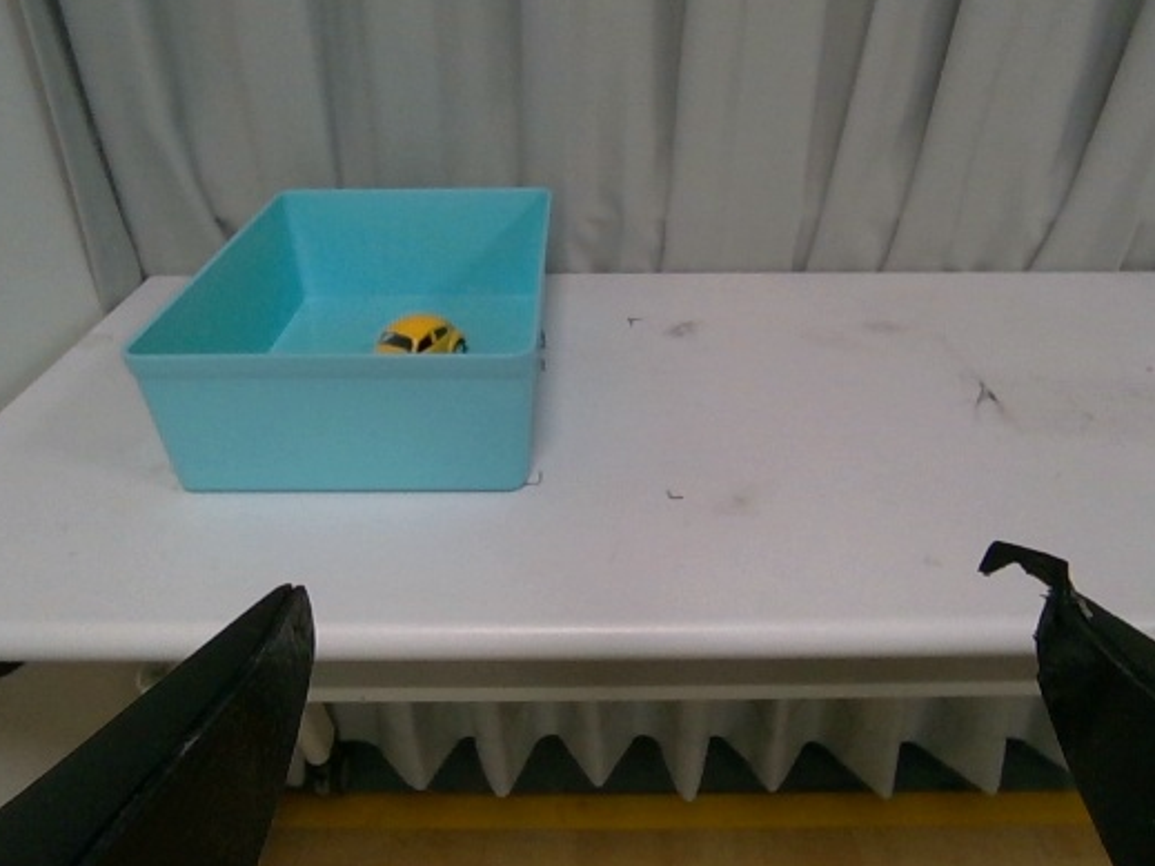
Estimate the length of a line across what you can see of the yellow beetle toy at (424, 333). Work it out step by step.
True span ≈ 6.3 cm
Endpoints: (381, 333), (464, 333)
Span in pixels = 464 - 381 = 83 px
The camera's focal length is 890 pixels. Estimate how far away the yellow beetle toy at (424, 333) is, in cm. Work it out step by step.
Depth = focal length · true span / span in pixels = 890 · 6.3 / 83 = 67.6 cm
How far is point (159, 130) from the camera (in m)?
0.721
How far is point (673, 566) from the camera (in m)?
0.496
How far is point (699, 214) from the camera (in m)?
0.759
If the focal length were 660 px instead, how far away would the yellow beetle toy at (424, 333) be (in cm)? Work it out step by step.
Depth = focal length · true span / span in pixels = 660 · 6.3 / 83 = 50.1 cm
